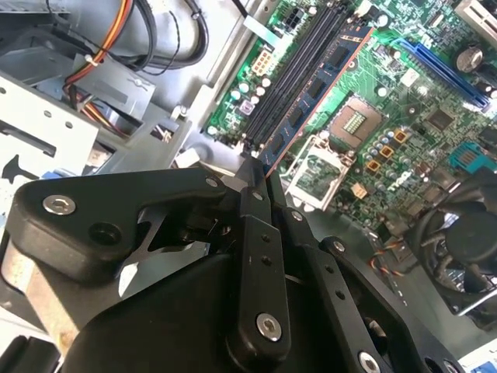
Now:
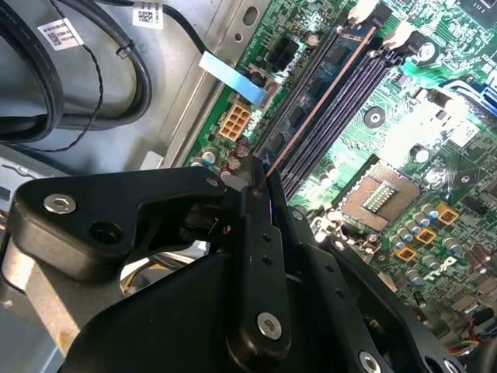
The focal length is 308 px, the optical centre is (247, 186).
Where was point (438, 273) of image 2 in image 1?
[397, 185]
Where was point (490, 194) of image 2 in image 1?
[429, 122]
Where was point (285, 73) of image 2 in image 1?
[294, 32]
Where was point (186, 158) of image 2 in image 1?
[227, 90]
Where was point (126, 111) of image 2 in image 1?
[191, 56]
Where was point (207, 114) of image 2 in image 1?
[244, 59]
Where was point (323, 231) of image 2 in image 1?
[316, 145]
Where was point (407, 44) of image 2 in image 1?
[368, 13]
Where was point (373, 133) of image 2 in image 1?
[350, 75]
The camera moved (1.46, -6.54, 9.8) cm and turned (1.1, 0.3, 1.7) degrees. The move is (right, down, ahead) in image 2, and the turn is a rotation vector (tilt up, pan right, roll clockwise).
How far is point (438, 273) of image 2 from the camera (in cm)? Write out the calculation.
Match in image 1: (397, 185)
Lens distortion: small
Corrected for the turn = (397, 185) rotated by (-1.1, -0.3, -1.7) degrees = (395, 186)
Disparity in y = 186 - 273 = -87 px
Pixels from centre = 186 - 186 = 0 px
Depth = (focal length * move down - pixels from centre * move ahead) / disparity = (308 * (-6.54) - 0 * 9.8) / (-87) = (-2014.32 - 0) / (-87) = -2014.32 / (-87) = 23.2 cm
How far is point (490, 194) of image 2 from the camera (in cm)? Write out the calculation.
Match in image 1: (429, 122)
Lens distortion: small
Corrected for the turn = (429, 122) rotated by (-1.1, -0.3, -1.7) degrees = (424, 123)
Disparity in y = 123 - 194 = -71 px
Pixels from centre = 123 - 186 = -63 px
Depth = (focal length * move down - pixels from centre * move ahead) / disparity = (308 * (-6.54) - (-63) * 9.8) / (-71) = (-2014.32 - (-617.4)) / (-71) = -1396.92 / (-71) = 19.7 cm
